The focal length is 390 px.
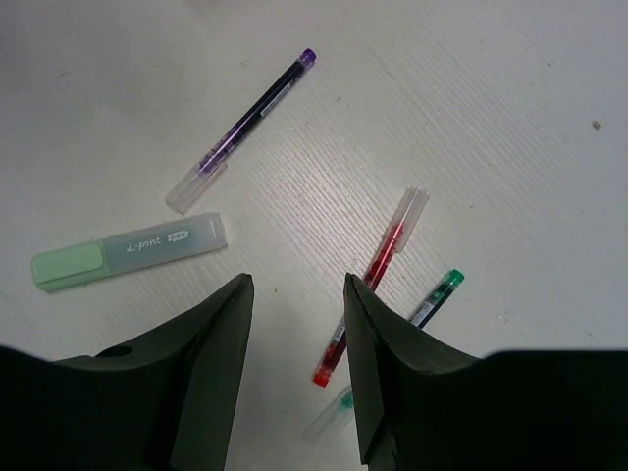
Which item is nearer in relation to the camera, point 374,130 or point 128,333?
point 128,333

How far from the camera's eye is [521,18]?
283 mm

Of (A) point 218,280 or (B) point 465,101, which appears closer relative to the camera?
(A) point 218,280

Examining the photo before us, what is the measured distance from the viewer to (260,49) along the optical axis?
0.269m

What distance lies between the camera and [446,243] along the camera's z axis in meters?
0.257

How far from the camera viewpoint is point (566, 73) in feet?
0.915

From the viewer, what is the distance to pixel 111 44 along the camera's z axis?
264 millimetres

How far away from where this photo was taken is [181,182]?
251 mm

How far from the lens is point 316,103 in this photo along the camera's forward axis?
0.266m

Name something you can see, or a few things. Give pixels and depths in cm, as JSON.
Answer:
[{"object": "red pen", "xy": [378, 275], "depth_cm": 24.5}]

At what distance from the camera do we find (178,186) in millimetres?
250

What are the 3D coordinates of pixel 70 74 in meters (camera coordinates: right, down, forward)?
(-0.167, -0.114, 0.260)

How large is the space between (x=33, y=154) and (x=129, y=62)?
0.088 meters

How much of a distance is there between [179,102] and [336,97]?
108 millimetres

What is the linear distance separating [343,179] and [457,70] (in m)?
0.117

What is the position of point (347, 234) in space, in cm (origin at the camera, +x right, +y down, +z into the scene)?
(2.2, -0.5, 25.5)

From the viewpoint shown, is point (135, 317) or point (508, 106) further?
point (508, 106)

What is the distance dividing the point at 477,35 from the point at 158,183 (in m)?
0.251
